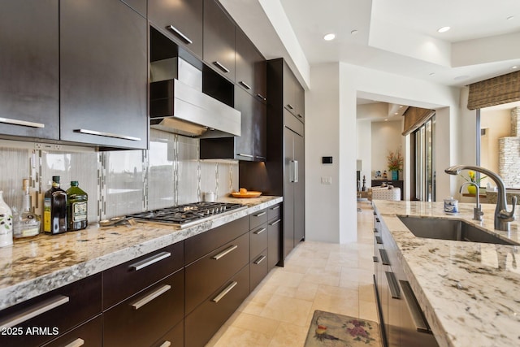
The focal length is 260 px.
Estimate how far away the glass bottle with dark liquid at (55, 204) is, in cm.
125.2
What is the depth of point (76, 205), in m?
1.339
